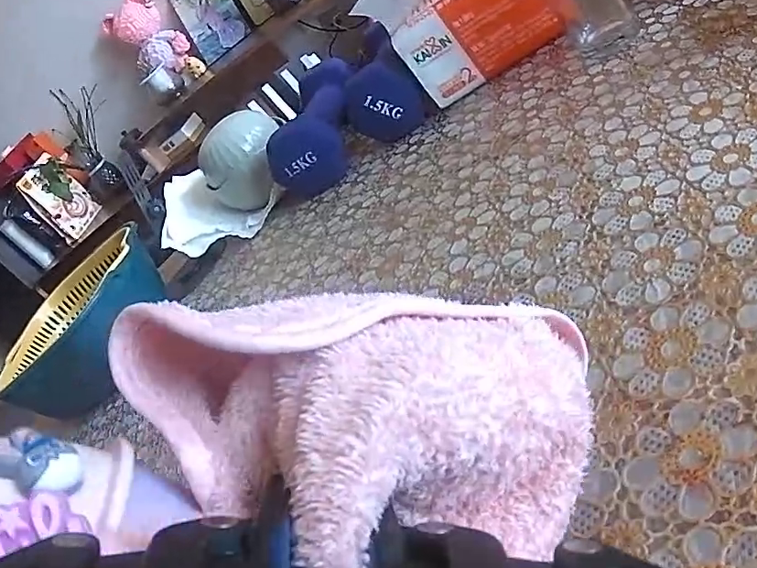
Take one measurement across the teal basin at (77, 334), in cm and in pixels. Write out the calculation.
Physical size ≈ 17.0 cm
Edge pixels: (35, 412), (145, 246)
Size in pixels = √((145 − 35)² + (412 − 246)²) = 199 px
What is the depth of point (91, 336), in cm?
50.1
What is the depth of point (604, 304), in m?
0.247
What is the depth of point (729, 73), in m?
0.279
